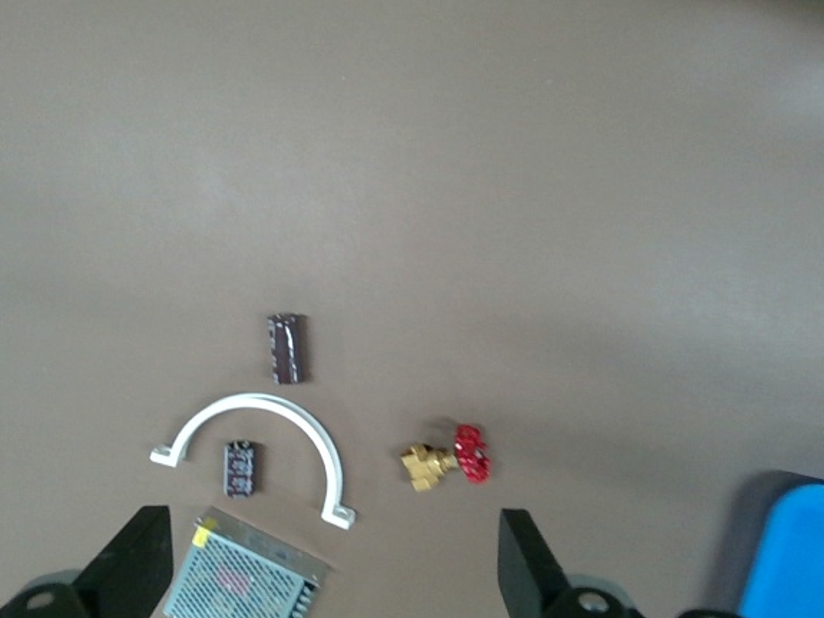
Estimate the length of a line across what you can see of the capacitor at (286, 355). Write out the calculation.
True size: about 6.3 cm
Edges: (285, 313), (287, 383)
Size in the image = sqrt((287 - 285)^2 + (383 - 313)^2) = 70 px
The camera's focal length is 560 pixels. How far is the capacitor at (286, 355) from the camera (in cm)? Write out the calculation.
Depth = focal length * true size / size in the image = 560 * 6.3 / 70 = 50.4 cm
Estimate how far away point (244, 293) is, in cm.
51.8
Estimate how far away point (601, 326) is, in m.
0.488
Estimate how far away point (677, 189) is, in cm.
46.8
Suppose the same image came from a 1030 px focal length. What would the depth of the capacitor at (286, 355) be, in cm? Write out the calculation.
Depth = focal length * true size / size in the image = 1030 * 6.3 / 70 = 92.7 cm
